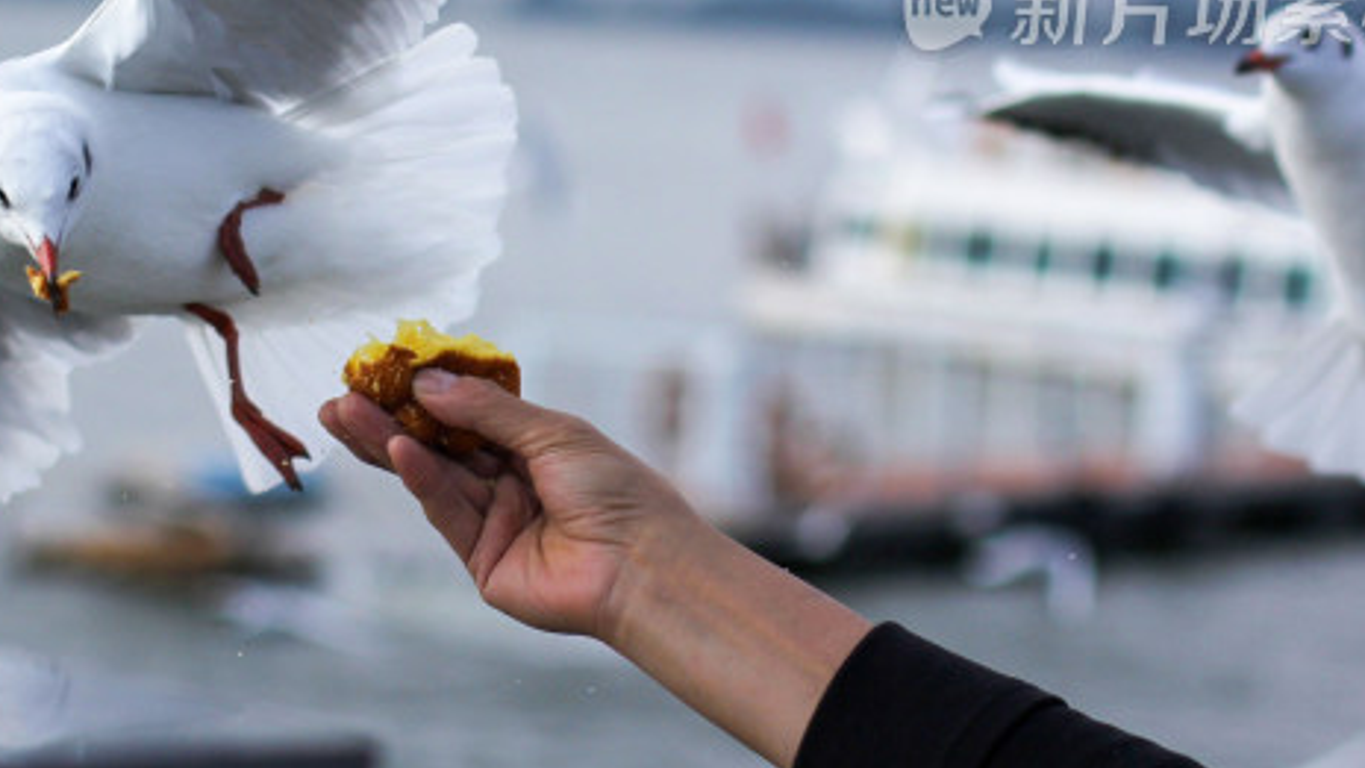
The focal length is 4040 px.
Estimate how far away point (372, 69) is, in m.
2.192
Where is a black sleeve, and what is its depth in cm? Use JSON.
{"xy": [966, 731], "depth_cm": 157.2}
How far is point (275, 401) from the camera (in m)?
2.221
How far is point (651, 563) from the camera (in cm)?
169.5
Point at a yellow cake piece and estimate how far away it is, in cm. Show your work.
Pixel: (422, 354)
Edges: (345, 372), (516, 384)
Span in the image = √((516 − 345)² + (384 − 372)²) = 171 px
Real span ≈ 7.6 cm
Distance = focal length × real span ÷ span in the image = 4040 × 7.6 ÷ 171 = 179.6 cm
